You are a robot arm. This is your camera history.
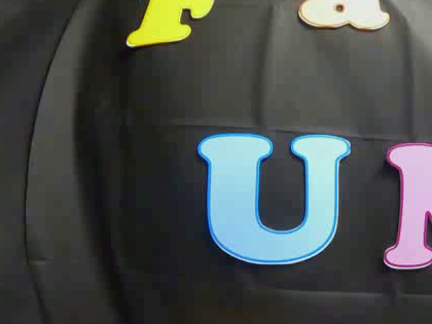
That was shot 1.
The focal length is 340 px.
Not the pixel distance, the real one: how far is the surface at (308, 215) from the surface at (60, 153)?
The distance is about 0.644 meters.
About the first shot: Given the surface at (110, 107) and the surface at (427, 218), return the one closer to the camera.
It's the surface at (427, 218).
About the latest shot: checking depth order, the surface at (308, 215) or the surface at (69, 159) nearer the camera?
the surface at (308, 215)
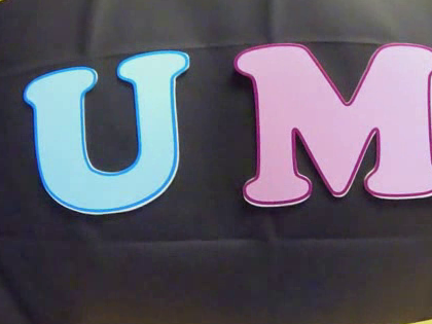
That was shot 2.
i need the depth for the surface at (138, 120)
Roughly 0.589 meters.
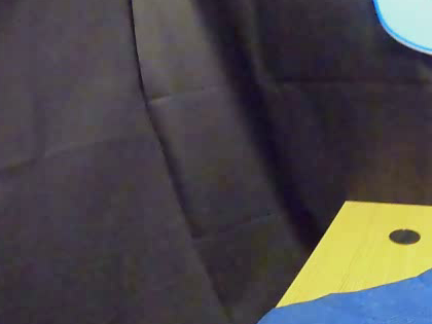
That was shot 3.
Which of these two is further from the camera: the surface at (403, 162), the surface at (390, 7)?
The farther one is the surface at (403, 162).
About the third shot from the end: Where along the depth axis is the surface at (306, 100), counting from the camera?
0.741 meters.
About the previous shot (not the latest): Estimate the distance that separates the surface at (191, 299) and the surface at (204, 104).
My estimate is 0.419 meters.
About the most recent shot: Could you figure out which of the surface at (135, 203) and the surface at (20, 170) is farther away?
The surface at (135, 203), I'd say.
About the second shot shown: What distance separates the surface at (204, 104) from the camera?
Around 0.579 meters.
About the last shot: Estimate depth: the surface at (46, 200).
Somewhere near 0.496 meters.
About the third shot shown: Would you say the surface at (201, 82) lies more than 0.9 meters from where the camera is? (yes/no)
no
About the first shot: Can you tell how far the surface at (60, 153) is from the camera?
Approximately 0.799 meters.
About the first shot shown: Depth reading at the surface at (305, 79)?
About 0.754 meters.
